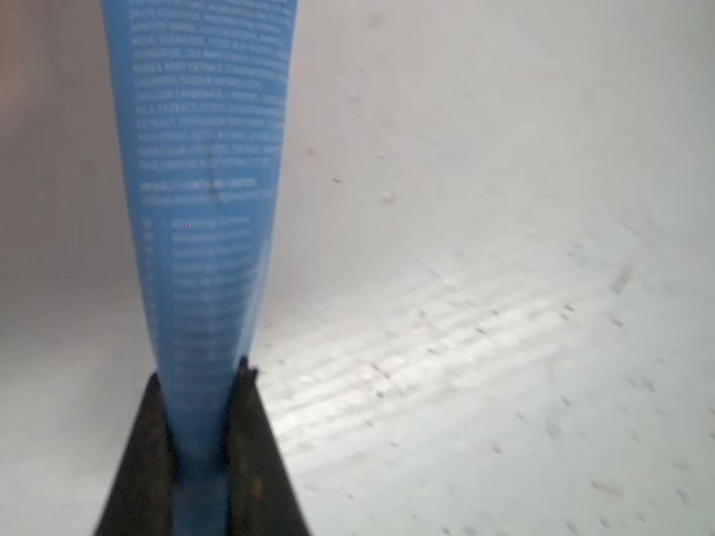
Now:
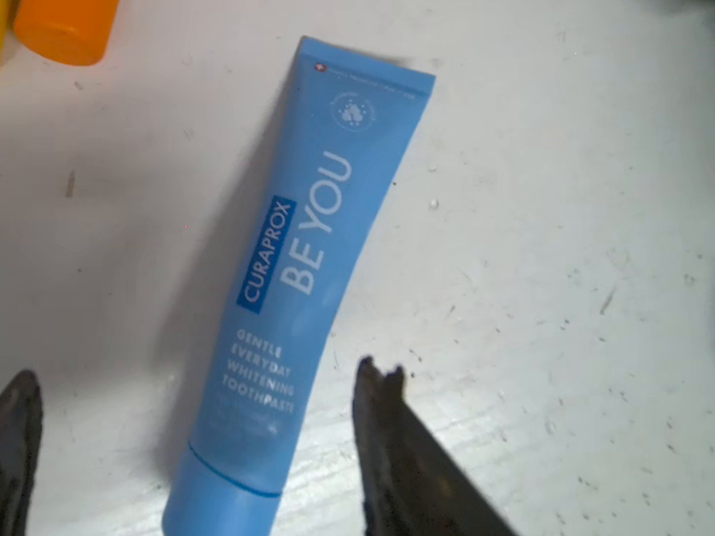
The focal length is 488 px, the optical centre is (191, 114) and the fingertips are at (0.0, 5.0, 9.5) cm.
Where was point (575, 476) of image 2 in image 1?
[589, 481]
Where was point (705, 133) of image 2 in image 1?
out of view
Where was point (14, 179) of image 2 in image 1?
out of view
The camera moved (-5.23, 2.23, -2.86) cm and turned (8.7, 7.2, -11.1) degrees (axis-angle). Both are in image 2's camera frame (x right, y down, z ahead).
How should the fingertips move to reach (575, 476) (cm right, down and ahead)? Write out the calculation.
Same point in image 1: (589, 481)
Lens distortion: small
With the camera's turn undone = (589, 481) rotated by (-8.7, -7.2, 11.1) degrees = (458, 645)
Parallax in y = 645 - 476 = 169 px
Pixels from centre = 645 - 114 = 531 px
Depth = (focal length × move down - pixels from centre × move ahead) / parallax = (488 × 2.23 - 531 × (-2.86)) / 169 = (1088.24 - (-1518.66)) / 169 = 2606.9 / 169 = 15.4 cm
Right of the camera ≈ 12.2 cm
Down from the camera ≈ 10.8 cm
From the fingertips = (right, down, depth) - fingertips = (12.2, 10.8, 15.4) - (0.0, 5.0, 9.5) = (12.2, 5.8, 5.9) cm
Between the fingers? no
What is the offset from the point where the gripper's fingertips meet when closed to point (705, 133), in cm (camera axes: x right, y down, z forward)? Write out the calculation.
Same point in image 1: out of view, so can't triangulate
Depth by eye ≈ 17.6 cm
Right of the camera ≈ 18.7 cm
Down from the camera ≈ 0.7 cm
From the fingertips = (right, down, depth) - fingertips = (18.7, 0.7, 17.6) - (0.0, 5.0, 9.5) = (18.7, -4.3, 8.1) cm
Between the fingers? no
